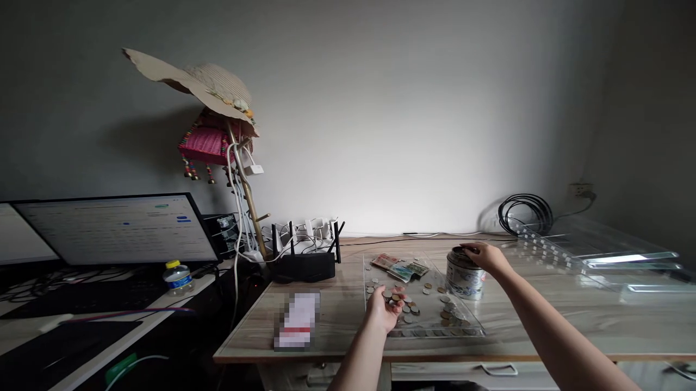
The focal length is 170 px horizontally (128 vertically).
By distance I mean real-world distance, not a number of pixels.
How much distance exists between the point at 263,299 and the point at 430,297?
0.49m

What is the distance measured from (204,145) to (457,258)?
3.156 ft

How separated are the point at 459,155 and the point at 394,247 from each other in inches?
40.01

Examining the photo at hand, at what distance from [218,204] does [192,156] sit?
360mm

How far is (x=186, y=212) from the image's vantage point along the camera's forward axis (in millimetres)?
581

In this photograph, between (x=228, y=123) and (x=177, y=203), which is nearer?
(x=177, y=203)

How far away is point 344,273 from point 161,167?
1.18 meters

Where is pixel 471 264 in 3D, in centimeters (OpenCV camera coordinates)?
(30.8, 24.8, 44.7)

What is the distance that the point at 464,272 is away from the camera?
458mm

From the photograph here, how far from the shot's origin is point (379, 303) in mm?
374

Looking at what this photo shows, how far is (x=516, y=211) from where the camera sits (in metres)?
0.96

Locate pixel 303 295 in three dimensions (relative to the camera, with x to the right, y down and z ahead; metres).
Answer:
(-0.158, 0.410, 0.514)

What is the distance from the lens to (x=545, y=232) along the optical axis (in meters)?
0.90

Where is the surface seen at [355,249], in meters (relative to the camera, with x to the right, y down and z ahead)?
(-0.001, 0.368, 0.847)

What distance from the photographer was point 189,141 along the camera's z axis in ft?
1.96

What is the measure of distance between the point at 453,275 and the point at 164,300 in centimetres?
93.9

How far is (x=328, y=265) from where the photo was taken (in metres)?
0.61

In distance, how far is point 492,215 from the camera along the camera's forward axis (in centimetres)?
94.7

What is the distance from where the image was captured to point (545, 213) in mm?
950
